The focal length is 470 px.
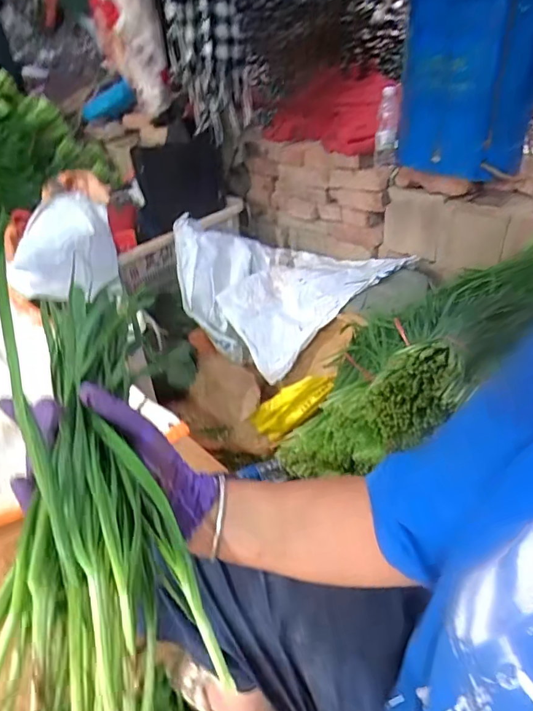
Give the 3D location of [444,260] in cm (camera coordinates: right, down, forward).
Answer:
(55.0, -28.6, 145.7)

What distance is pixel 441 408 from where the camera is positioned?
64.3 cm

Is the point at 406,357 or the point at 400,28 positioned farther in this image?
the point at 400,28

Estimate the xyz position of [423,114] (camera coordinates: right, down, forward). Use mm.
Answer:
(449, -676, 1391)

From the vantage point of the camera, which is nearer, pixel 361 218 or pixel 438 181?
pixel 438 181

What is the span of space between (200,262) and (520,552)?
134.0 cm

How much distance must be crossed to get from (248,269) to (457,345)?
1071mm

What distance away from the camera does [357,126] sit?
5.235 ft

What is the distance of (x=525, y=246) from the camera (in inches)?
47.75

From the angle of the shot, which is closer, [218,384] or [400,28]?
[218,384]

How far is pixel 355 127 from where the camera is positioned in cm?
159.5

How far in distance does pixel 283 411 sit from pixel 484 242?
817 millimetres

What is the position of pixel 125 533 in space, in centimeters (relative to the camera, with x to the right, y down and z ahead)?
(-8.3, 10.6, 27.3)

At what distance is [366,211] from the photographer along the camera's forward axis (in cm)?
159.4

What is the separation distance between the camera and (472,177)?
1.36m

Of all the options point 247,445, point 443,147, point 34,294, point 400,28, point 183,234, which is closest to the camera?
point 34,294

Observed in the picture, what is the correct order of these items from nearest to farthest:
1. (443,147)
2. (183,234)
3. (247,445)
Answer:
(247,445) → (443,147) → (183,234)

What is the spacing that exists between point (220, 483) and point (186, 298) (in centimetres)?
118.8

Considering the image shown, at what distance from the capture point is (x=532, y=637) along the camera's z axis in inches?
7.66

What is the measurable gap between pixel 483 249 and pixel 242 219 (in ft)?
2.92

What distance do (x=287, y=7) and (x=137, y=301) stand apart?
1374 mm

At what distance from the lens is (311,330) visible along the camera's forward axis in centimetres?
135.1

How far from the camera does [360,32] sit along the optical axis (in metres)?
1.78
